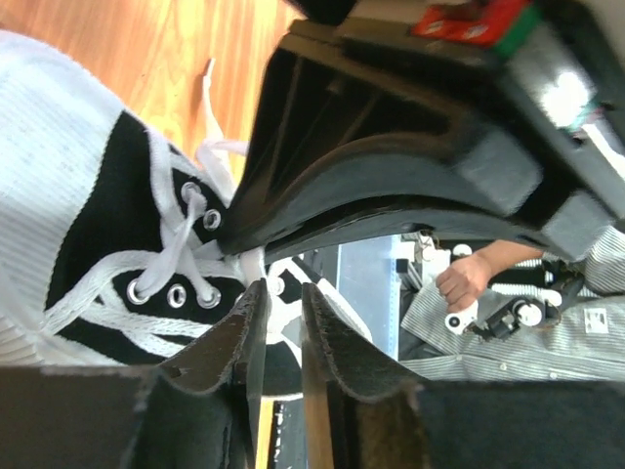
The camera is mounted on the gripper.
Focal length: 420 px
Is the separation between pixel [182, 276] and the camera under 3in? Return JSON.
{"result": false}

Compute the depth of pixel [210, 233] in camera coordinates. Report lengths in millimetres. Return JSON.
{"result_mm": 167}

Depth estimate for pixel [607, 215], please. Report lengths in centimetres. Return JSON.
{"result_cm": 9.2}

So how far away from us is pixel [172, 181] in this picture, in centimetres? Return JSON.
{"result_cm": 15.0}

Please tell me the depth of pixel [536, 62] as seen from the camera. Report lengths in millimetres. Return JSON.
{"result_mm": 65}

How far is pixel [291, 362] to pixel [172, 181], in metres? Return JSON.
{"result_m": 0.101}

